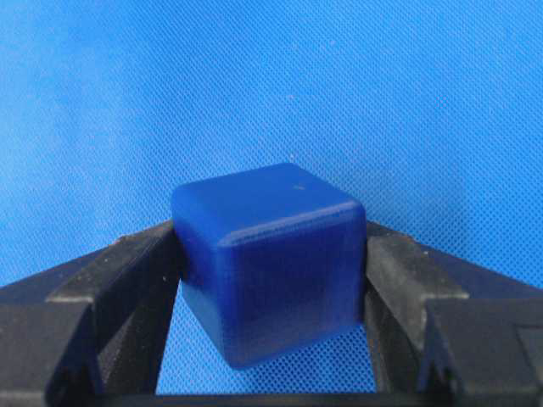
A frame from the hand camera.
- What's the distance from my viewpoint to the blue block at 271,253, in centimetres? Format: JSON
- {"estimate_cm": 11.4}
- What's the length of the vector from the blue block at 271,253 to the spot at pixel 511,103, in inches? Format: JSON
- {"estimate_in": 4.4}
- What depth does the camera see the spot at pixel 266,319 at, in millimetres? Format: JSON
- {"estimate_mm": 119}
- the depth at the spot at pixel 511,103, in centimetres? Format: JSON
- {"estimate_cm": 18.1}
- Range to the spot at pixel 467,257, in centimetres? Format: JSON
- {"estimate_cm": 16.9}
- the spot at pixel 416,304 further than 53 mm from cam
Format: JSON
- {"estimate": true}
